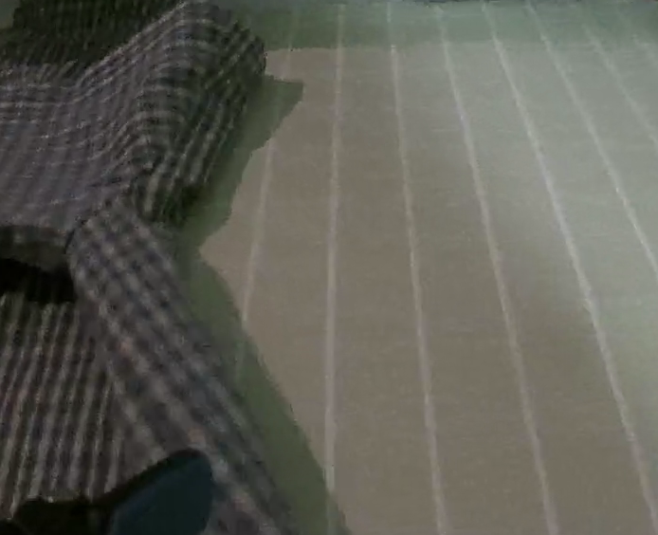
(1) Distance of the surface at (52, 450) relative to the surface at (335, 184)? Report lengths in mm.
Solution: It comes to 196 millimetres.
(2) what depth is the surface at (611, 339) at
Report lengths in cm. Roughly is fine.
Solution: Its depth is about 28 centimetres.
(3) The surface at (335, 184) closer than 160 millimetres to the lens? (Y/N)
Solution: N
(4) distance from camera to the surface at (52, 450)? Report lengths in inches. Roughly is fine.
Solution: Its depth is about 10 inches.
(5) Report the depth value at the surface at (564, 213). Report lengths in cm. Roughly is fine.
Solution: Roughly 34 centimetres from the viewpoint.
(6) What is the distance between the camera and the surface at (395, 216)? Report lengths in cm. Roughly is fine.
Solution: 35 centimetres from the camera.
